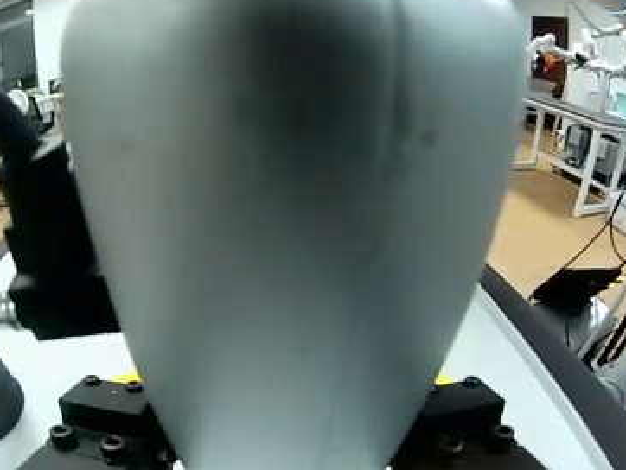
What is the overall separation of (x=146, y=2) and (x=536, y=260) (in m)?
2.182

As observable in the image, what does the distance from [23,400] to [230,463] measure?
0.262 meters

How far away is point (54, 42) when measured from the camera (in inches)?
145.79

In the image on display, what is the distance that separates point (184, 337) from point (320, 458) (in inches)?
1.53

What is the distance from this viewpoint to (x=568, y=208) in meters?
2.426

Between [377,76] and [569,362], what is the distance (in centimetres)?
34.2

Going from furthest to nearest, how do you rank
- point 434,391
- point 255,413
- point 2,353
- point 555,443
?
point 2,353 → point 555,443 → point 434,391 → point 255,413

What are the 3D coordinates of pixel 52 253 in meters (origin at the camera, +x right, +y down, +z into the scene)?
(-0.050, 0.004, 0.058)

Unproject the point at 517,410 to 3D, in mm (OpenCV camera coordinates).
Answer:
(155, 131, 220)

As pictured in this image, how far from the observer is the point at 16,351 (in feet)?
0.795

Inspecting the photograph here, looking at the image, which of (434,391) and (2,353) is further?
(2,353)

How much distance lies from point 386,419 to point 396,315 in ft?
0.093

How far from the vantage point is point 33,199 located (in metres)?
0.053

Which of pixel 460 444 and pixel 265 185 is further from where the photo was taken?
pixel 460 444

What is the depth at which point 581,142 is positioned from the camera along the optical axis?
111.99 inches

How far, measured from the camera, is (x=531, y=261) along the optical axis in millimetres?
1775

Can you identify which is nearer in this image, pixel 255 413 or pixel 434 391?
pixel 255 413

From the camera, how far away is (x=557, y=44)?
14.020 feet

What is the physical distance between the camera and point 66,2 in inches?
136.95

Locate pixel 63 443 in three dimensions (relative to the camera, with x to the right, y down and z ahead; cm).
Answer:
(-5.3, 4.6, 5.6)

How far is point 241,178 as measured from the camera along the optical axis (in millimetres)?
39

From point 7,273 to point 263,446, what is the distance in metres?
0.472

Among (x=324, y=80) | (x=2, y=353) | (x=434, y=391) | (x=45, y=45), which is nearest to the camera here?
(x=324, y=80)
